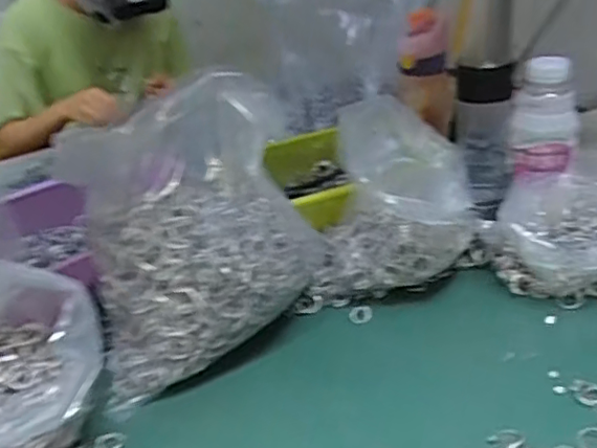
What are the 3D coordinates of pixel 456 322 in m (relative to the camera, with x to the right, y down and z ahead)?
(0.150, 0.094, 0.591)

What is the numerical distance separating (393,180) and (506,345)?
0.178 m

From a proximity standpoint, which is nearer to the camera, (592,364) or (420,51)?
(592,364)

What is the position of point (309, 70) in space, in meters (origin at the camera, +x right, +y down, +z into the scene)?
(0.018, -0.254, 1.024)

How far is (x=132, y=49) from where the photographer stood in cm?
126.5

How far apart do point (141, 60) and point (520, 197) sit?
3.019 ft

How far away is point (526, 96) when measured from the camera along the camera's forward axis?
2.204 ft

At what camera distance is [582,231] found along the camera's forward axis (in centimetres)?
61.9

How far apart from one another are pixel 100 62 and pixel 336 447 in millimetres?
1017

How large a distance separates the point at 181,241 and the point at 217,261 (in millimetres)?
33

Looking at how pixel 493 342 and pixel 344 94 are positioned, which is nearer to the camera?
pixel 493 342

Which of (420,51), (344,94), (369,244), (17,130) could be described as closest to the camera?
(369,244)

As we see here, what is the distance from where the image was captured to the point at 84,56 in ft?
4.007

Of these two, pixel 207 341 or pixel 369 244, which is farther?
pixel 369 244

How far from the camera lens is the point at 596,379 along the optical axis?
500mm

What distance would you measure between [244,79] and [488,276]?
0.330 m

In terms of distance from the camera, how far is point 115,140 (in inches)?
19.87

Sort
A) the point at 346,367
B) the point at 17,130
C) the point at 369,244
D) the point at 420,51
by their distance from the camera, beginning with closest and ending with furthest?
the point at 346,367, the point at 369,244, the point at 420,51, the point at 17,130

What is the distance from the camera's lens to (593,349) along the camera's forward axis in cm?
54.1

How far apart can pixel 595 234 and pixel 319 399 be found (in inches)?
12.61

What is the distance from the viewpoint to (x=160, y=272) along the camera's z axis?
1.648 ft

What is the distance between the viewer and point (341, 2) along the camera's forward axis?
1.046 m

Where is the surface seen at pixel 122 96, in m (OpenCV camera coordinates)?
(-0.382, -0.276, 1.340)
